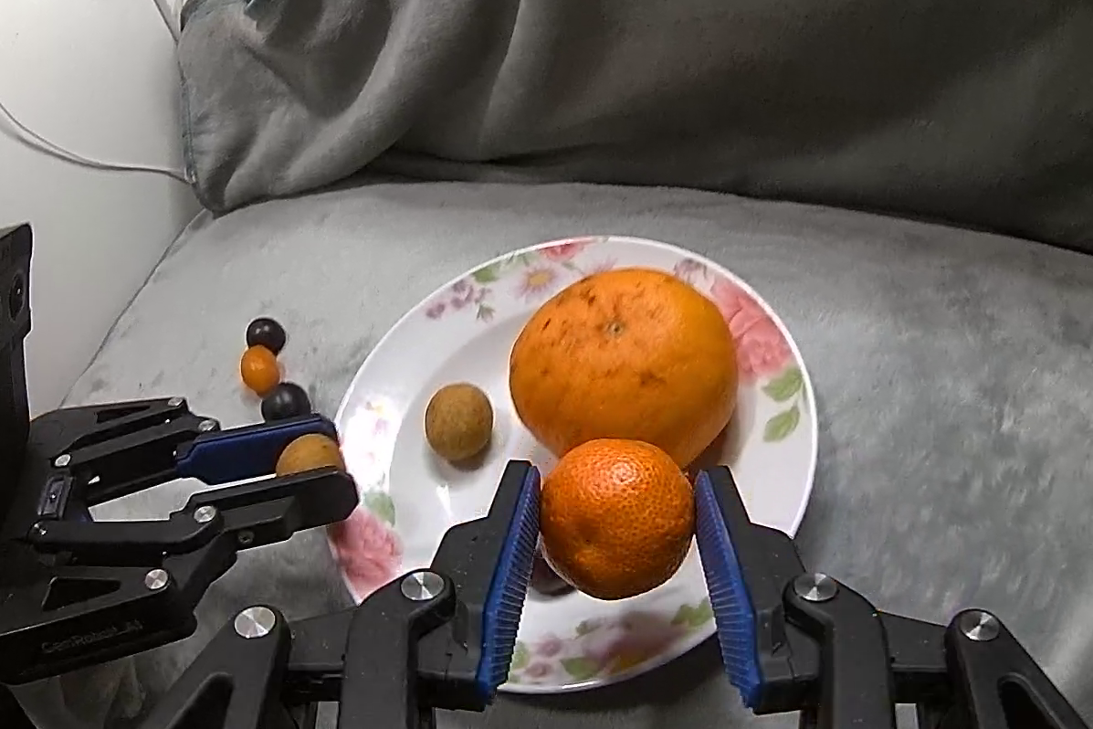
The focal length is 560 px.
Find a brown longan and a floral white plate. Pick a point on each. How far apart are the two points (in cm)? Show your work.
Brown longan: pixel (457, 422), depth ≈ 20.2 cm
Floral white plate: pixel (388, 454), depth ≈ 20.6 cm
Difference across the image ≈ 3.4 cm
Depth difference = 20.6 − 20.2 = 0.4 cm
Distance = √(difference across the image² + depth difference²) = √(3.4² + 0.4²) = 3.4 cm
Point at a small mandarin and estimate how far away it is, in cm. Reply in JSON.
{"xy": [618, 516], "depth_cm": 11.0}
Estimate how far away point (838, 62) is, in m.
0.21
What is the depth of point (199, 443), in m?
0.15
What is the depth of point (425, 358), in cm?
23.1
